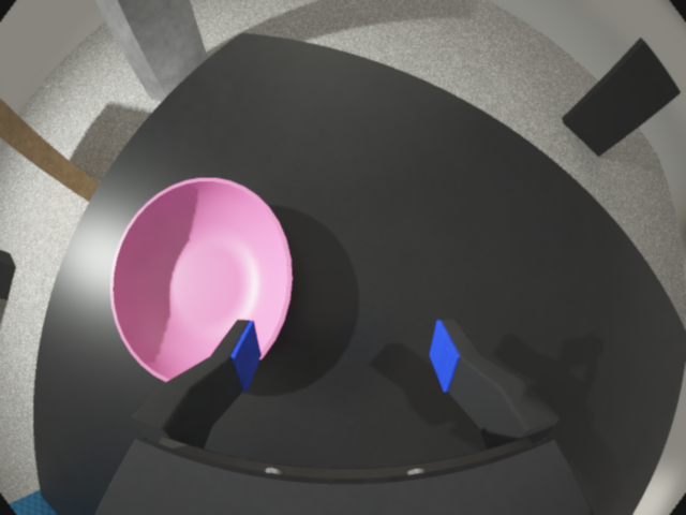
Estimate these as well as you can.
**Question:** I want the one farther from the camera, the spot at x=403, y=174 or the bowl @ x=198, y=274.
A. the spot at x=403, y=174
B. the bowl @ x=198, y=274
**Answer:** A. the spot at x=403, y=174

**Question:** I want the one farther from the camera, the spot at x=368, y=186 or the spot at x=318, y=420.
A. the spot at x=368, y=186
B. the spot at x=318, y=420
**Answer:** A. the spot at x=368, y=186

**Question:** Judge whether the spot at x=485, y=307 lies more than 31 cm away from the camera.
A. Yes
B. No
**Answer:** B. No

